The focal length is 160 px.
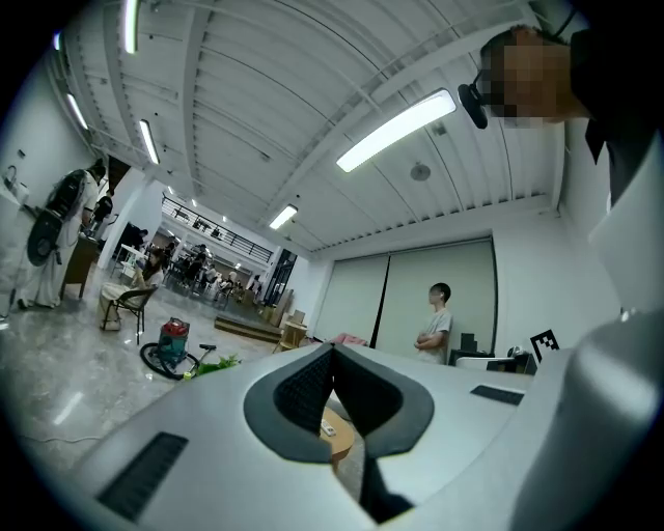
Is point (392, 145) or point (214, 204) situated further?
point (214, 204)

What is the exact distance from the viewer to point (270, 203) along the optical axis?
307.4 centimetres

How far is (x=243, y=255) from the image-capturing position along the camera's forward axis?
541.7 centimetres

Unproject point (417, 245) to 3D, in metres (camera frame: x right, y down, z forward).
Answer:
(1.503, -0.399, 2.501)

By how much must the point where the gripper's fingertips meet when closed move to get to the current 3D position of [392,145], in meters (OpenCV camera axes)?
(0.680, -1.414, 1.306)

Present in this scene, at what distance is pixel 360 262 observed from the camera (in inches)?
141.05

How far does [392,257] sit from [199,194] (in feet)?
16.265

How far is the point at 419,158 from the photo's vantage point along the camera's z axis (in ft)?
4.719

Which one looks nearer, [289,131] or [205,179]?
[289,131]

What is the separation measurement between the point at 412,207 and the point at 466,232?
34.67 inches

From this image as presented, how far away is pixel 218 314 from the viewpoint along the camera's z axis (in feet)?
10.884

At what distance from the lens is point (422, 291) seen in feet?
7.383

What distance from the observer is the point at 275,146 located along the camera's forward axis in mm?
1769

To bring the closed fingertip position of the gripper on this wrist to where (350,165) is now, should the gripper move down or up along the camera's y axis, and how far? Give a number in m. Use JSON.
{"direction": "up", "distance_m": 1.120}

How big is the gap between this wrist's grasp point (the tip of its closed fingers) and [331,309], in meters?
3.688

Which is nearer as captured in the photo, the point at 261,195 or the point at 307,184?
the point at 307,184

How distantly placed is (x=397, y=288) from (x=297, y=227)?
2718mm

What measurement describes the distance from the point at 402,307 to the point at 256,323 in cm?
372.1

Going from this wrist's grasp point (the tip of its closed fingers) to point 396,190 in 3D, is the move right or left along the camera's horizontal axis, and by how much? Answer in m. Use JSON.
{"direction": "right", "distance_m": 0.922}

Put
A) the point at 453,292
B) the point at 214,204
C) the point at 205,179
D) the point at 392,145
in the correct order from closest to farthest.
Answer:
the point at 392,145 < the point at 453,292 < the point at 205,179 < the point at 214,204

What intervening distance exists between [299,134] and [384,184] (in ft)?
4.184

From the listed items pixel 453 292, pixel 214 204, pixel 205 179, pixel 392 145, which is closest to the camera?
pixel 392 145

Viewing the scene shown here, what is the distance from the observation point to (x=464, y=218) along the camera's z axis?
182.6cm

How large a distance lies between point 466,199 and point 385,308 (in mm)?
2123

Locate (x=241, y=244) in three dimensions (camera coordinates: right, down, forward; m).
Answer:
(-3.326, -0.901, 5.385)

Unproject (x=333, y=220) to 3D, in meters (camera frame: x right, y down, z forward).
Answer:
(0.063, -0.980, 3.129)

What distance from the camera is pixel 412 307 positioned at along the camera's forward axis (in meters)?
2.286
